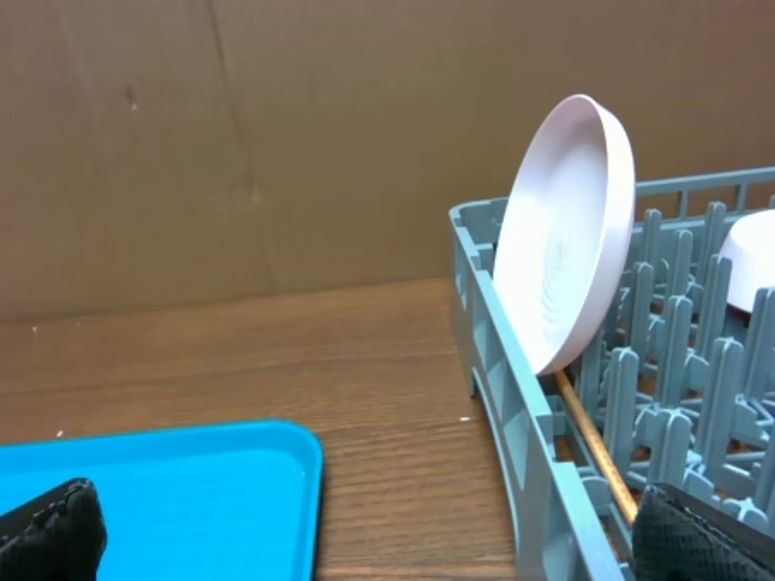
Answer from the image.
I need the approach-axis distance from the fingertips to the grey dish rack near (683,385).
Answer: About 9.6 in along the axis.
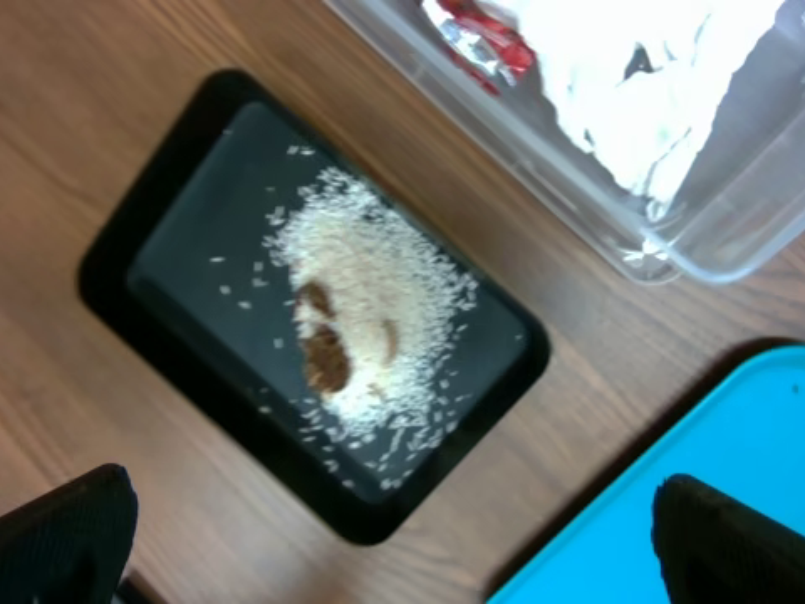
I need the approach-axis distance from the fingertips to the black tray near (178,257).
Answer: About 11.3 in along the axis.
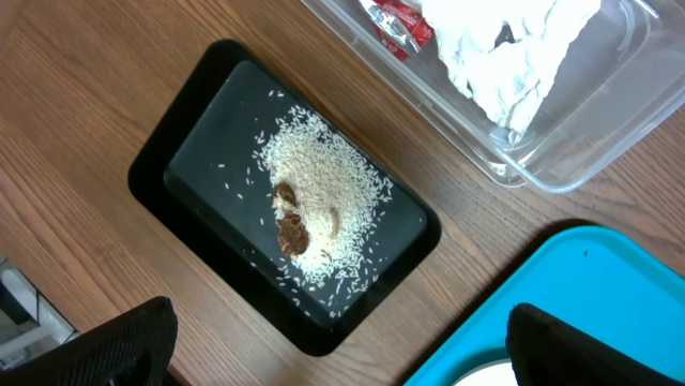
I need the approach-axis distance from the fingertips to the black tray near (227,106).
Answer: About 11.3 in along the axis.
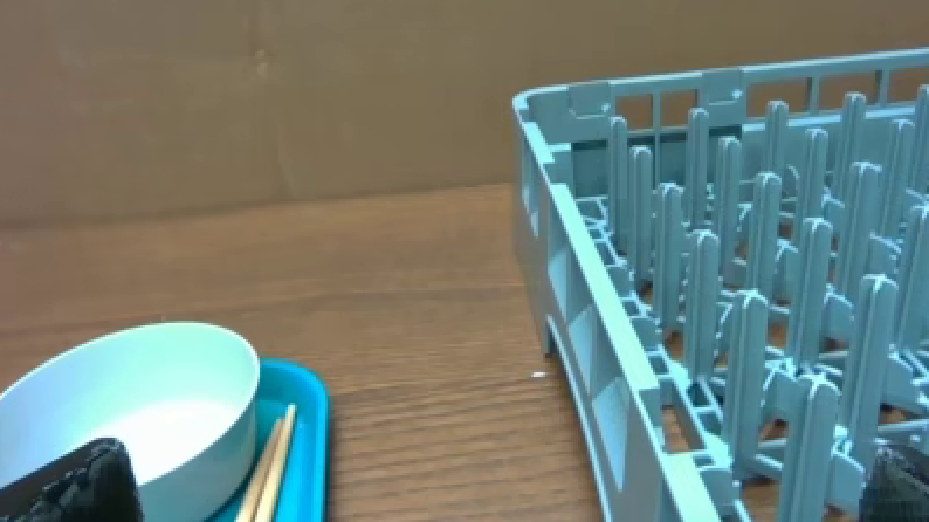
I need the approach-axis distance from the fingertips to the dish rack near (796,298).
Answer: About 9.2 in along the axis.
